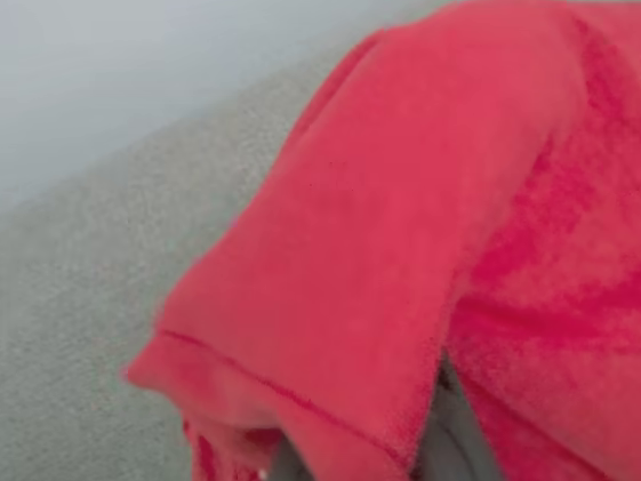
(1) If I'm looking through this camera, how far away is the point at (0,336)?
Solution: 268 mm
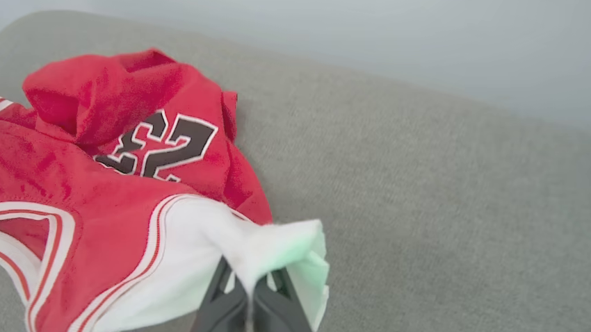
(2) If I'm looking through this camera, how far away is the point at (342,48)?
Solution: 512 mm
